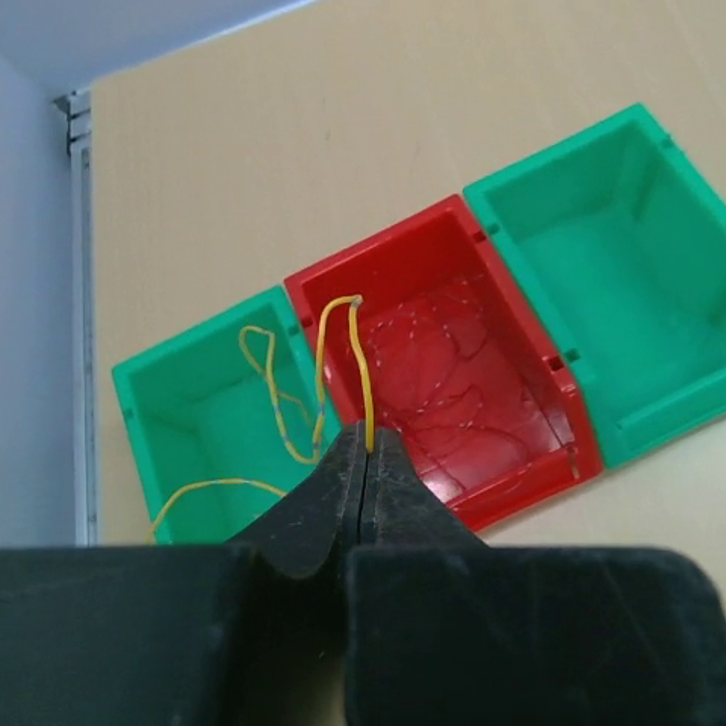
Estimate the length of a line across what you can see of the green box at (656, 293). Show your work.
Physical span ≈ 18.1 cm
Edges: (573, 136), (719, 413)
Span in the image = sqrt((719 - 573)^2 + (413 - 136)^2) = 313 px
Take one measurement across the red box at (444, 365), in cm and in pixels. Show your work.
Physical span ≈ 18.1 cm
Edges: (367, 239), (530, 505)
Span in the image = sqrt((530 - 367)^2 + (505 - 239)^2) = 312 px
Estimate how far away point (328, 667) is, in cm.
6.2
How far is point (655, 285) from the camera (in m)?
0.391
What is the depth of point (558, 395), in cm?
31.1
